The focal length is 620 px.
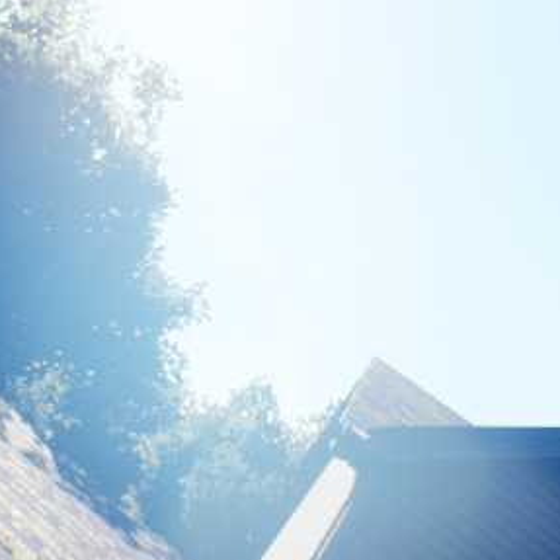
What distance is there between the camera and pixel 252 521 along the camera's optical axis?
118 ft

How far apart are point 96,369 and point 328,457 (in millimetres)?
28893

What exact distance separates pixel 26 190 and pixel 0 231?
2.57m

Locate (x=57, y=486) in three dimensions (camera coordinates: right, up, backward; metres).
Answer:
(-3.27, -2.99, -9.20)

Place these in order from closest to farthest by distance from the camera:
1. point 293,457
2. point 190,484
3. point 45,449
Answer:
point 45,449 → point 190,484 → point 293,457

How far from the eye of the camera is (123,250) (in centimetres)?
3692

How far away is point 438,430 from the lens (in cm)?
706

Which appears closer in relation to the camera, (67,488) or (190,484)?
(67,488)

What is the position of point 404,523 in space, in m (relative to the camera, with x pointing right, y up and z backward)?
(1.33, -2.61, -6.94)

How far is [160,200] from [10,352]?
14.3 metres

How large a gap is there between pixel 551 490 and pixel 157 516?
38003mm

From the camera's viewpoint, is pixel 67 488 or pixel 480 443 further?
pixel 67 488

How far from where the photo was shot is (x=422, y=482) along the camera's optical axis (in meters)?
7.22

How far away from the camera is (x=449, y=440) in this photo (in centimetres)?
709

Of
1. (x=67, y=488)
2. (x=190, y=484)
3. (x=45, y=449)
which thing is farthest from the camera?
(x=190, y=484)

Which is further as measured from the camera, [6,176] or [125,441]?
[125,441]

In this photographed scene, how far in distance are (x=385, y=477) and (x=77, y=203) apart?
2954cm

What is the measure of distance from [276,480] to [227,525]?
402 cm

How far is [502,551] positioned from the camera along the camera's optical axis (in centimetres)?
700

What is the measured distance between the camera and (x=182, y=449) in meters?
43.7

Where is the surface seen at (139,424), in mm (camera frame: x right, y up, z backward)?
(-15206, -15253, -67424)

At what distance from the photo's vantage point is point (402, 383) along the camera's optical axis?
42.4ft

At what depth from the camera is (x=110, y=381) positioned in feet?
133
